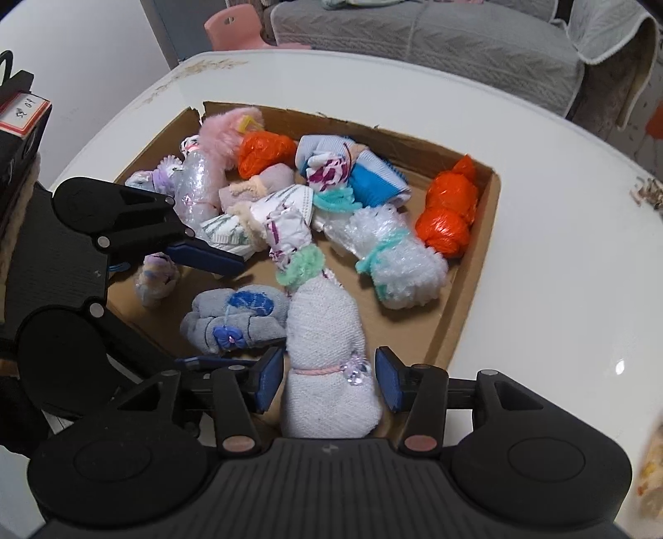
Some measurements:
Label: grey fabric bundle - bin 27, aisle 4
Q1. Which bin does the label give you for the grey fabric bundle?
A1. The label says bin 27.

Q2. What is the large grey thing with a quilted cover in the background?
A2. It is a sofa.

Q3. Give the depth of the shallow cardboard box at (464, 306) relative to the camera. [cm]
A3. 14.6 centimeters

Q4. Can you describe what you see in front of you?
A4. A shallow open cardboard box sits on a glossy white table, filled with small bundles of fabric and tied plastic in white, grey, orange, pink and blue. Black gripper parts reach in from the left and bottom of the view. A grey sofa and a small pink chair are in the background.

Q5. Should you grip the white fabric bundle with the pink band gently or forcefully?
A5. Gently

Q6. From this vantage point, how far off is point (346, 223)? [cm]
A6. 17.6 centimeters

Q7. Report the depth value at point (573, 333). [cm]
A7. 16.0 centimeters

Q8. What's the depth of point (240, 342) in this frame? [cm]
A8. 16.3 centimeters

